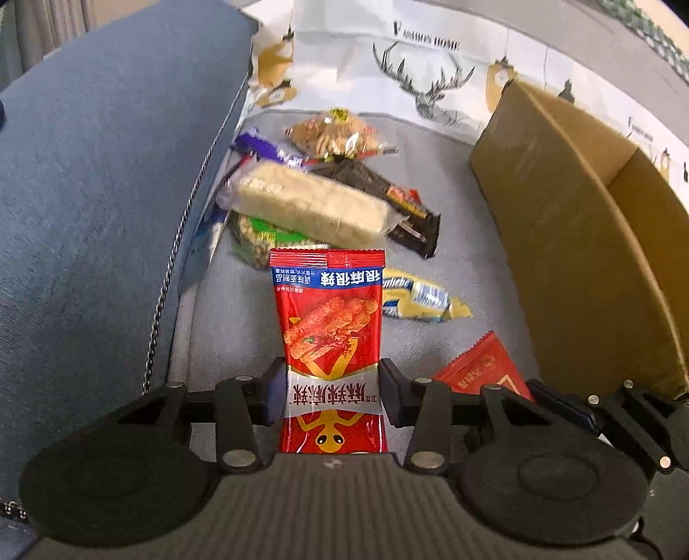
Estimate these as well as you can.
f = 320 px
Looking at this photo, what's the depth of the biscuit bag located at (336,134) (inches)? Digits only.
11.0
Say the depth of the deer-print cloth located at (435,88). (Unit: inches) Digits only.
17.6
depth of the yellow packet located at (422,297)
(Unit: inches) Digits only.
8.7
From this vantage point, how far off is the black packet located at (401,207) (inches)? Digits only.
10.4
depth from camera for the pale rice bar located at (310,203)
(Unit: inches) Digits only.
8.4
